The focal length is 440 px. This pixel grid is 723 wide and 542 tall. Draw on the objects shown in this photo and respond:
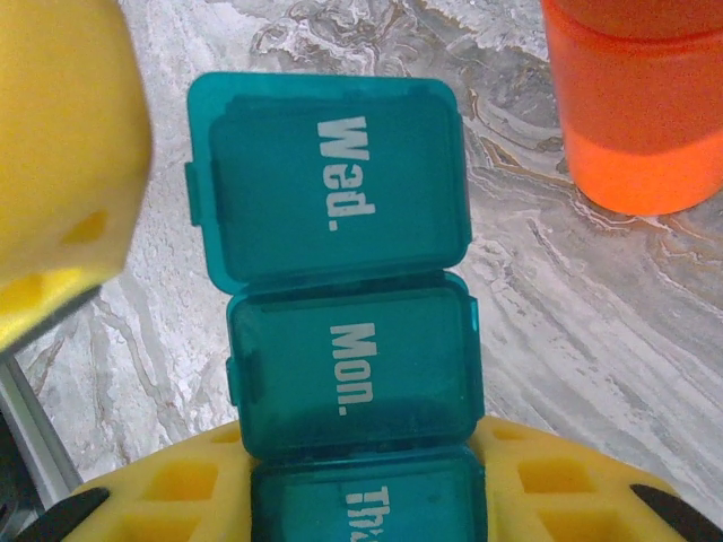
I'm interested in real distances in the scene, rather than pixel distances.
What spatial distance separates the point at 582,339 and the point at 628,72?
93mm

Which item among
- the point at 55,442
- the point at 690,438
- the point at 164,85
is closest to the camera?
the point at 690,438

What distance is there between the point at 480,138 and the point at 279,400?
153 mm

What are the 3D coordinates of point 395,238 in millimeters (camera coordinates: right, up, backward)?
(5, 5, -68)

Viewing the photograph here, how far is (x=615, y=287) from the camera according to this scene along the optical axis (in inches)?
5.92

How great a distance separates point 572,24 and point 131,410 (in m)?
0.266

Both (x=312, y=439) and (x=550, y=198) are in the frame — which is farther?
(x=550, y=198)

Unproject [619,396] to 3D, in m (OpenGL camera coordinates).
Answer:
(0.084, -0.041, -0.142)

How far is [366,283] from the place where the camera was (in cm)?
6.9

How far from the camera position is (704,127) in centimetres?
10.0

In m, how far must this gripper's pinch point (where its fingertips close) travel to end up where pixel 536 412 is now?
0.085

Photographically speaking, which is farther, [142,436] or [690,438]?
[142,436]

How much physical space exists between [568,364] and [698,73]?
0.098 m

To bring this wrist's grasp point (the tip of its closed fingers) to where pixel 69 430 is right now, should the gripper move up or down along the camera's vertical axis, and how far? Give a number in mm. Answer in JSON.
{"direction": "down", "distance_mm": 62}

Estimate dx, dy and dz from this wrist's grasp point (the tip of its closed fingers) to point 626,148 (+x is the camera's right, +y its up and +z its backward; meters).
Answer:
(0.067, 0.067, -0.019)

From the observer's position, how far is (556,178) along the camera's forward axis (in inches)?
6.62

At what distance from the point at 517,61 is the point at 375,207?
157mm

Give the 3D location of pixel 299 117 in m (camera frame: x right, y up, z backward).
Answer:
(-0.010, 0.023, -0.067)

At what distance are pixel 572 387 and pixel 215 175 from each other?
0.136 m

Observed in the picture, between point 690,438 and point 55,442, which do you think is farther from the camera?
point 55,442

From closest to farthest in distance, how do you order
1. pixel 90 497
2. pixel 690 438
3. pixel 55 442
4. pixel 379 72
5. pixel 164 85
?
pixel 90 497, pixel 690 438, pixel 379 72, pixel 55 442, pixel 164 85

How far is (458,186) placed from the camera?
0.068 m

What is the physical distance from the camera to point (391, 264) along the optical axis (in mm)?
68

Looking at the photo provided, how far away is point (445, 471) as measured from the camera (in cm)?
7.0

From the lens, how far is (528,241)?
0.168m

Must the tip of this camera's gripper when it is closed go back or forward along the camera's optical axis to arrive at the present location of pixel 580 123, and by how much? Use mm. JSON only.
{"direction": "forward", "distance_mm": 23}

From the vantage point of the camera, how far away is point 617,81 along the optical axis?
90 mm
